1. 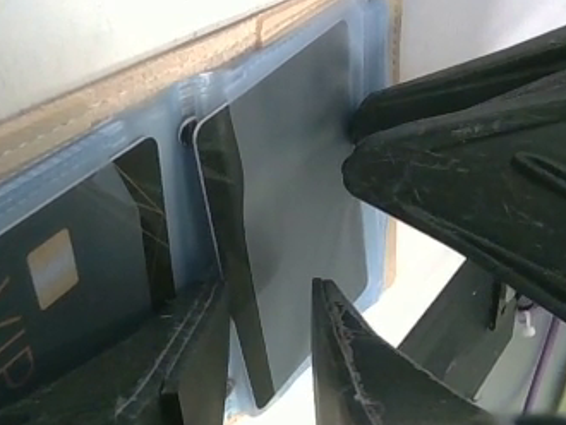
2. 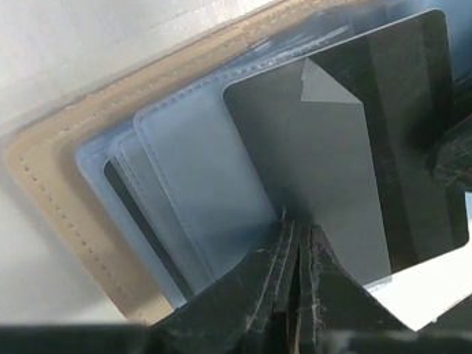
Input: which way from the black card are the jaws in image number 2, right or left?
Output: left
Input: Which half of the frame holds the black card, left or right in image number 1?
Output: left
